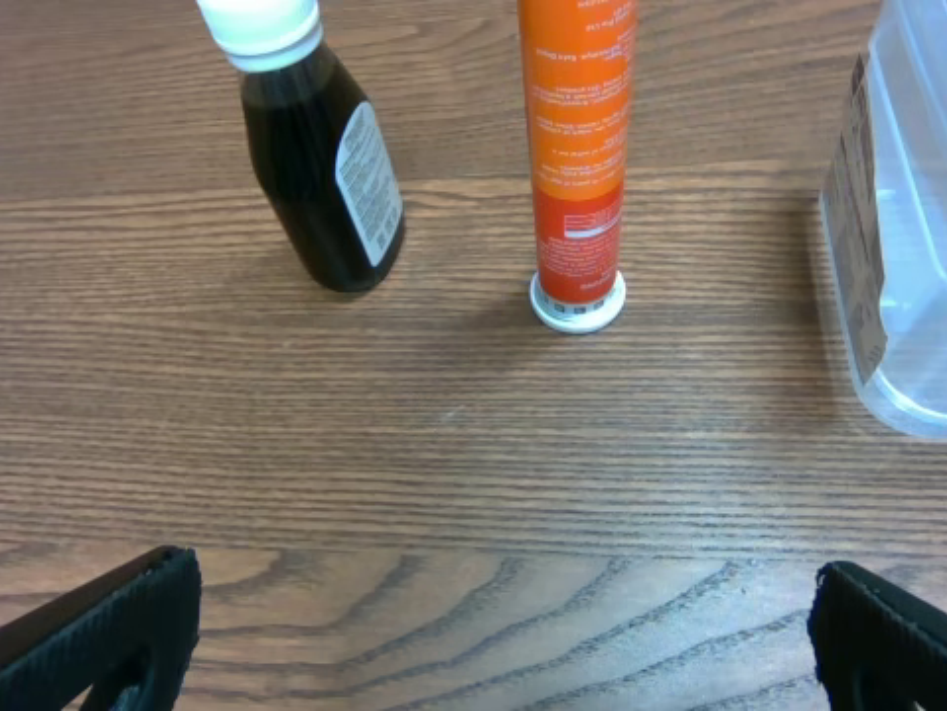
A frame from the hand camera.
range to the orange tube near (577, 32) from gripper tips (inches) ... 4.5
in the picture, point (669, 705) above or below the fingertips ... below
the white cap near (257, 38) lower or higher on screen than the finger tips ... higher
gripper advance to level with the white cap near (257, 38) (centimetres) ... 11.8
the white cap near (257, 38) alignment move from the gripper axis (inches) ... left by 2.6, up by 2.9
